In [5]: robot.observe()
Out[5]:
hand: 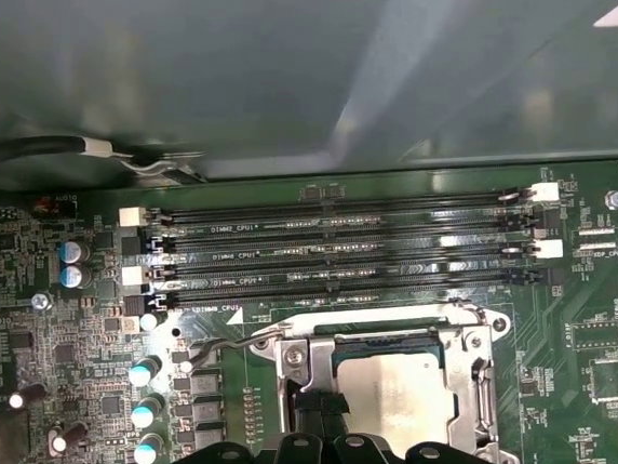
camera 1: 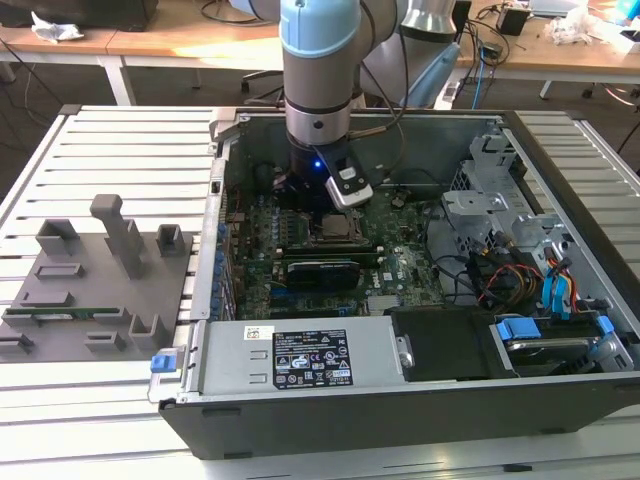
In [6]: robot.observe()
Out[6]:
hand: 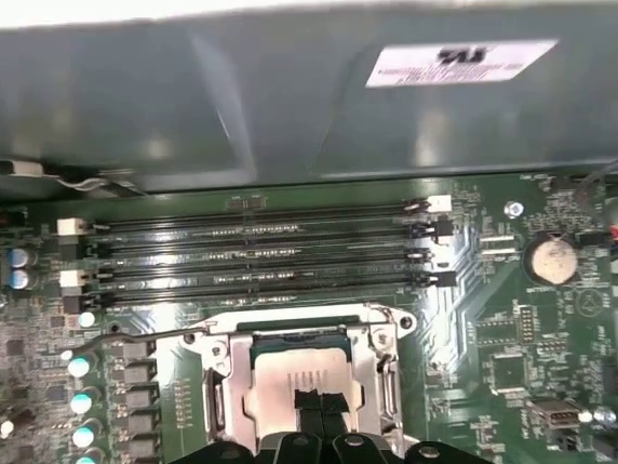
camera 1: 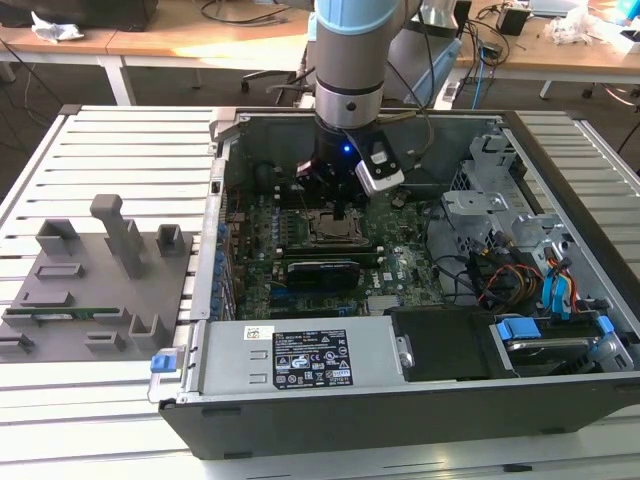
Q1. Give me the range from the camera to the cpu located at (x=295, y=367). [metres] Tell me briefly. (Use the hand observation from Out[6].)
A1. Close to 0.177 metres.

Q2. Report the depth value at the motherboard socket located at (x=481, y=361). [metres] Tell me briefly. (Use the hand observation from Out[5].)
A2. Around 0.165 metres.

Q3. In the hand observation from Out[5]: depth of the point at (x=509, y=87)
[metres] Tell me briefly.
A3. Somewhere near 0.095 metres.

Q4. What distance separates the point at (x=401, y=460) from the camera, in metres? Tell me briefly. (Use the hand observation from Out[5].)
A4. Depth: 0.107 metres.

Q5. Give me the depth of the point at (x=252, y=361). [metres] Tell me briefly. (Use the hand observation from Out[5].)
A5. It's roughly 0.164 metres from the lens.

